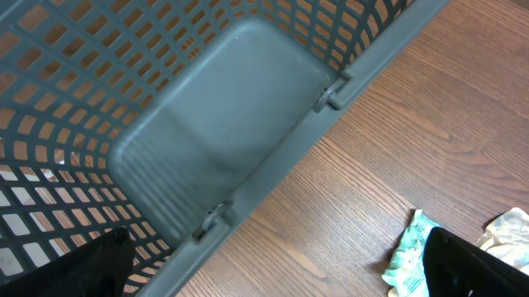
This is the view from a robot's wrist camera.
> Shift needed to aim at the crinkled pale-green plastic packet @ 402,275, excluding any forward motion?
A) right by 177 millimetres / up by 226 millimetres
B) left by 177 millimetres / up by 226 millimetres
C) left by 177 millimetres / down by 226 millimetres
D) right by 177 millimetres / down by 226 millimetres
D
> how far left-right is the grey plastic lattice basket @ 173,97 relative to the hand
A) right by 155 millimetres
B) left by 155 millimetres
B
> How much further along its pointing direction must the tool tip go to reach the level of the crinkled pale-green plastic packet @ 402,275?
A) 240 millimetres
B) 345 millimetres
C) 497 millimetres
D) 166 millimetres
D
> i need the depth for the grey plastic lattice basket @ 173,97
A) 449 millimetres
B) 709 millimetres
A
